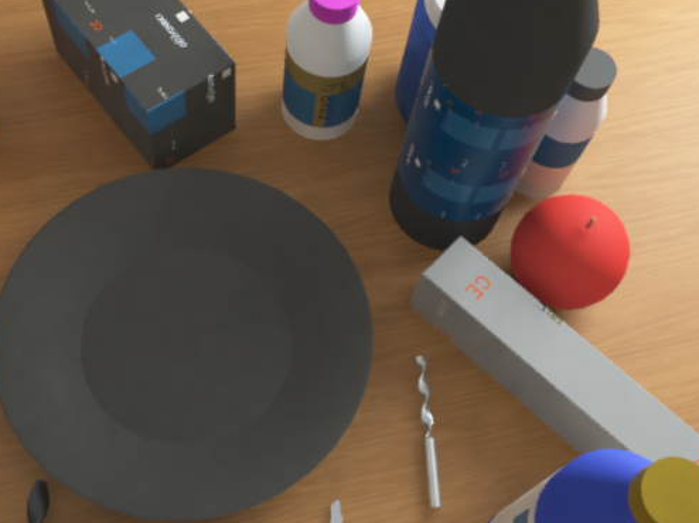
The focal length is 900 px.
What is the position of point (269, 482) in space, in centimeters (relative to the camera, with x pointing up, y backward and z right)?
(-12.5, -49.7, -4.5)

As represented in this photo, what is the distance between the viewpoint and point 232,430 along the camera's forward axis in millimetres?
526

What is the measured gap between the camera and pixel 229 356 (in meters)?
0.547

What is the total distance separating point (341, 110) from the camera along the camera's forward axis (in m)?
0.604

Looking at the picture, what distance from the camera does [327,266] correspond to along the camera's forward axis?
0.565 m

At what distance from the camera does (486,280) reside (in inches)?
21.32

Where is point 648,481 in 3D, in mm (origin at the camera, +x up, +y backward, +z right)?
(-85, -346, 115)

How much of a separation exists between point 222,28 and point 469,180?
247 mm

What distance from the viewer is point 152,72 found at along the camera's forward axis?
0.552 metres

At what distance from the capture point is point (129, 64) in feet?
1.813

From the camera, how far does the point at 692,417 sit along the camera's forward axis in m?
0.568
